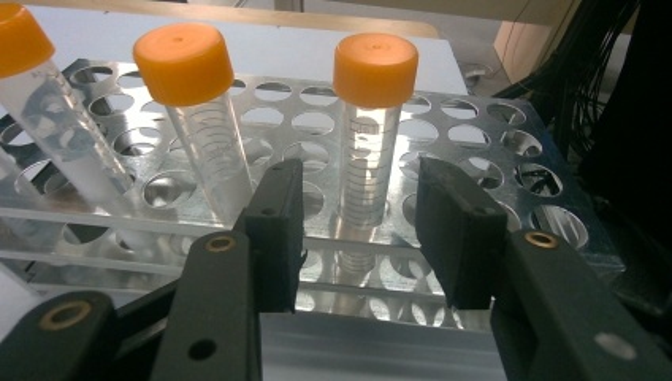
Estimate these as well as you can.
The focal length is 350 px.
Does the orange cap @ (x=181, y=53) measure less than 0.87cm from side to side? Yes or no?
No.

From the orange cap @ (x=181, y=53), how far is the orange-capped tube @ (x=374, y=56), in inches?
About 1.7in.

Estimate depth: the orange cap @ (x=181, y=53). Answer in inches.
About 3.0in.

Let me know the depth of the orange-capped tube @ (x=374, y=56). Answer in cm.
About 8.1cm.

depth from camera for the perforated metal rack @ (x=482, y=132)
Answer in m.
About 0.158m.

